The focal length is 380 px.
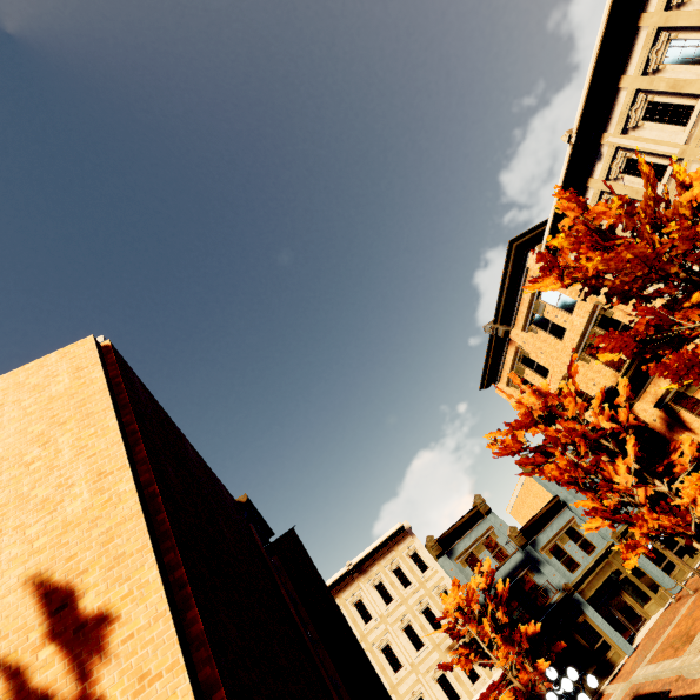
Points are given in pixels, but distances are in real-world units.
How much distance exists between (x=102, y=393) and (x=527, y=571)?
94.7 feet

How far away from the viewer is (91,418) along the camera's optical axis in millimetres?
5238

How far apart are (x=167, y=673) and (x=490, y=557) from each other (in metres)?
28.3

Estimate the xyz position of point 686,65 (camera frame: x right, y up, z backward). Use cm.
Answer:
(1030, 872, -1167)

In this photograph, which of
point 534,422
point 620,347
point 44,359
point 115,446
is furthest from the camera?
point 534,422

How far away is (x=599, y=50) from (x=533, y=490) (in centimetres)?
2916

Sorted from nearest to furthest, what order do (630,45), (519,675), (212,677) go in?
(212,677) < (630,45) < (519,675)

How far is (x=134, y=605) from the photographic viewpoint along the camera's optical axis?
139 inches

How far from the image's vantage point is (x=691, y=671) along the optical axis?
1463 cm

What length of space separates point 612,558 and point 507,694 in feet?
36.7

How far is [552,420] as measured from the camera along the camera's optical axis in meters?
17.6

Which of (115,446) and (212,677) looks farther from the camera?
(115,446)

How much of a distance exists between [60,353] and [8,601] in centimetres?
393

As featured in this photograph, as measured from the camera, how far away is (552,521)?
2723 centimetres

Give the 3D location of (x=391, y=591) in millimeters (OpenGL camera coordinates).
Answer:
(2814, -16598, -25914)

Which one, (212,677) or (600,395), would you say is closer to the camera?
(212,677)

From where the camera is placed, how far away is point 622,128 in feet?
44.9

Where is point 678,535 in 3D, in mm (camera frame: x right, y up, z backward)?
(12181, -6906, -14116)

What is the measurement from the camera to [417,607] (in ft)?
82.3

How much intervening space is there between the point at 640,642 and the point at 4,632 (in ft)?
103

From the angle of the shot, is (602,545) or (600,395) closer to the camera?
(600,395)

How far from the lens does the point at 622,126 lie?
1360cm

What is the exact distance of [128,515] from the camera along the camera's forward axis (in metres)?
4.15
